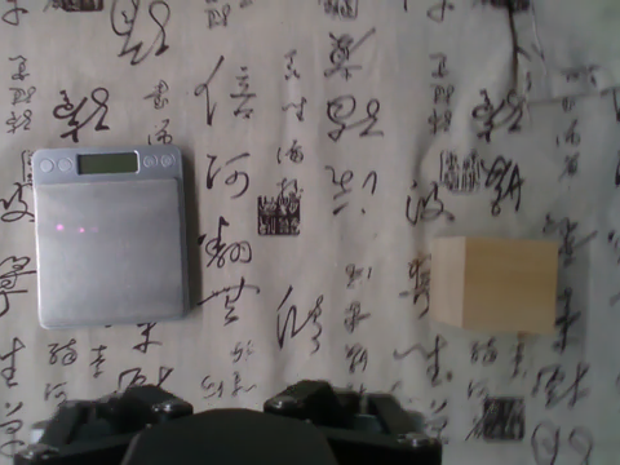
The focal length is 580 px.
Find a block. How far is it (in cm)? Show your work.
Location: (494, 284)
Edges: (490, 331), (495, 238)
Apparent size = sqrt((495 - 490)**2 + (331 - 238)**2) = 93 px
Actual size ~ 5.9 cm
Depth = focal length * actual size / apparent size = 580 * 5.9 / 93 = 36.8 cm
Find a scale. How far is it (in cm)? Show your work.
Location: (109, 239)
Edges: (108, 148), (114, 323)
Apparent size = sqrt((114 - 108)**2 + (323 - 148)**2) = 175 px
Actual size ~ 12.3 cm
Depth = focal length * actual size / apparent size = 580 * 12.3 / 175 = 40.8 cm
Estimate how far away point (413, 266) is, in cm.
42.2
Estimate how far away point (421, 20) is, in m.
0.422
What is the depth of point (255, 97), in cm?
42.3
